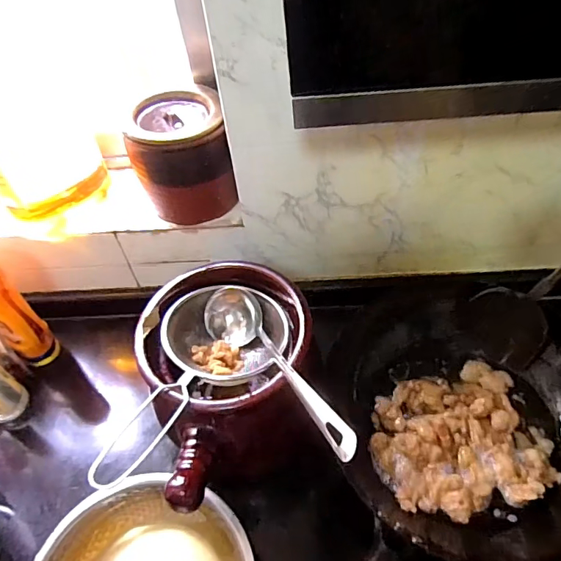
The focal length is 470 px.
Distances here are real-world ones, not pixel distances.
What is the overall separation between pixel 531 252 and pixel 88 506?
705mm

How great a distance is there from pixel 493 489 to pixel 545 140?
410 millimetres

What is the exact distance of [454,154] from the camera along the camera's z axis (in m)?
0.584

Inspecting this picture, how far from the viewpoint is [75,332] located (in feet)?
2.547

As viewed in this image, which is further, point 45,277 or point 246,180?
point 45,277

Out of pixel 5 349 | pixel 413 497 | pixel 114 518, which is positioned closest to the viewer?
pixel 413 497

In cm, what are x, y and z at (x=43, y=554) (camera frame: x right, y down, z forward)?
(-25.8, 29.8, 51.5)

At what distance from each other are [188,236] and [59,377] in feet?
1.065

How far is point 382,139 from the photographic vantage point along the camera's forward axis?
0.569 m

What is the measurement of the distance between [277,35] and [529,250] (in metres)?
0.504

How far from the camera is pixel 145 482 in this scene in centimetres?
57.5

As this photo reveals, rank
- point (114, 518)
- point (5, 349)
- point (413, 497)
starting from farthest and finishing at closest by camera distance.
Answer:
1. point (5, 349)
2. point (114, 518)
3. point (413, 497)

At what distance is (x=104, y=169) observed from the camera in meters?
0.696

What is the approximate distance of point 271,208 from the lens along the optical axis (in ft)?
2.116

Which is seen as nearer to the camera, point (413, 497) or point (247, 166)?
point (413, 497)

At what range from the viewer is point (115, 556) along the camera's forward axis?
559mm

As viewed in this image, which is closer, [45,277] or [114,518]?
[114,518]

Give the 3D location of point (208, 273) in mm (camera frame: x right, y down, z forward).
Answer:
(-85, -8, 563)

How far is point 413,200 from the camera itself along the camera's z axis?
2.106ft

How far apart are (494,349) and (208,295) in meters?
0.379

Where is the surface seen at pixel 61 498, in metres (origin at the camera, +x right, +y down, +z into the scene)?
(-0.294, 0.292, 0.634)

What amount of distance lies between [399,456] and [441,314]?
199 mm

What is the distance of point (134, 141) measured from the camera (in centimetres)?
58.5
